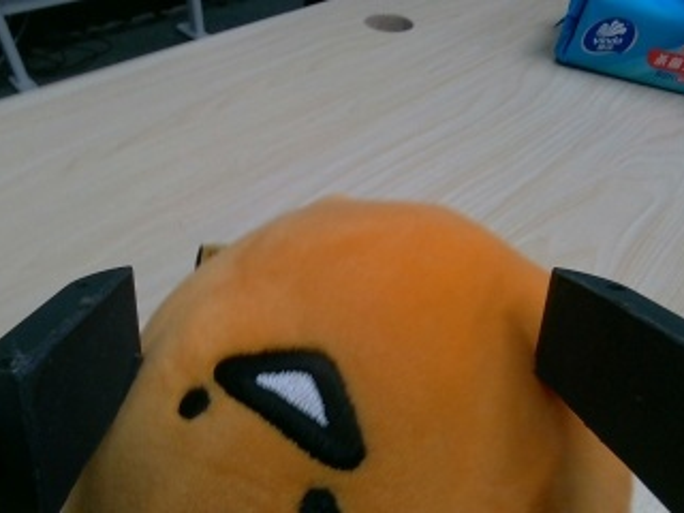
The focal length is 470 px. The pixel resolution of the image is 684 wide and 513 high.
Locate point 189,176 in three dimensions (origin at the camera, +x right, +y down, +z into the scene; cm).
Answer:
(-9.6, -5.0, 28.3)

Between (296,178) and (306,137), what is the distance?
0.153 ft

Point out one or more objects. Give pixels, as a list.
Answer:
- toy (358, 321)

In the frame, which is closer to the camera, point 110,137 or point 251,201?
point 251,201

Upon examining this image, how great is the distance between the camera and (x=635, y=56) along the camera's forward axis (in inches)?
15.53

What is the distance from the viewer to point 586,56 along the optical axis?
0.41 meters

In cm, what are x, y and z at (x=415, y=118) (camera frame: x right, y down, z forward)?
(5.4, -10.2, 35.0)

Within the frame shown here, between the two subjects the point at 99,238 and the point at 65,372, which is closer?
the point at 65,372

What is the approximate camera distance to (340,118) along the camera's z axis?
343 millimetres

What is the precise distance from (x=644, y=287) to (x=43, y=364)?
27.3 cm

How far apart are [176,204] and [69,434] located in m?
0.21

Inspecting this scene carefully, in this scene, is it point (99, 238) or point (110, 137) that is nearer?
point (99, 238)

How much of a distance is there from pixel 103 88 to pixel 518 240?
1.058ft

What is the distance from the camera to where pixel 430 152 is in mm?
321

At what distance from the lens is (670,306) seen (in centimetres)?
24.3

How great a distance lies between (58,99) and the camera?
33.4 centimetres

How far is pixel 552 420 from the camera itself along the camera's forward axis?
111 millimetres

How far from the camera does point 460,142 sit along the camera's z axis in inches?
13.05
